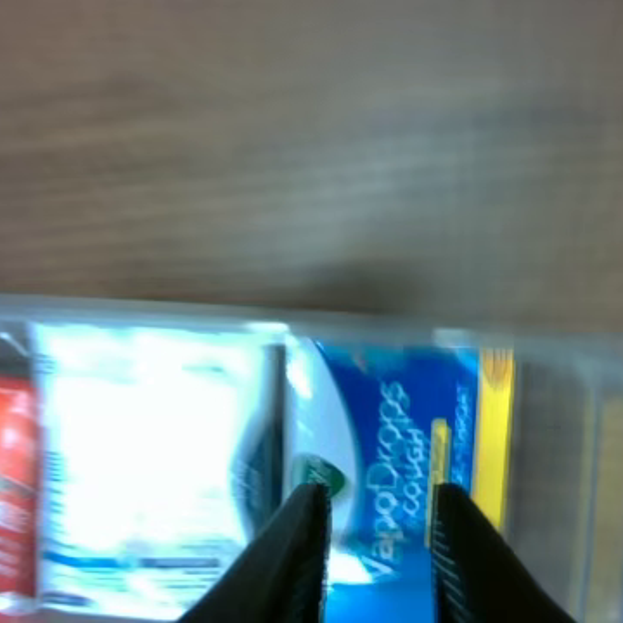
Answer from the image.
[request] Left or right: which way must the jaws travel to line up with the container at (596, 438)? Return JSON.
[reply] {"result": "right"}
[request] if the hand moves 0.062 metres straight ahead, does it still fall short of the container
Return JSON.
[reply] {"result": true}
